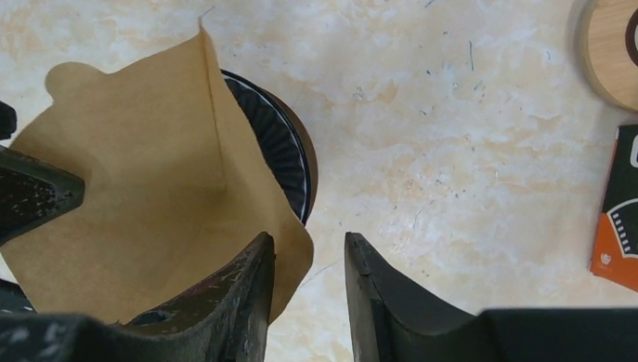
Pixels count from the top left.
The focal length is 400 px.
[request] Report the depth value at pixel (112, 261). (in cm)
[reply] 16
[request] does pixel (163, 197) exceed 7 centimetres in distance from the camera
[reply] Yes.
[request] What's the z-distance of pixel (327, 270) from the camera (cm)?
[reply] 36
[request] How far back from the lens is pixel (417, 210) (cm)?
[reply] 36
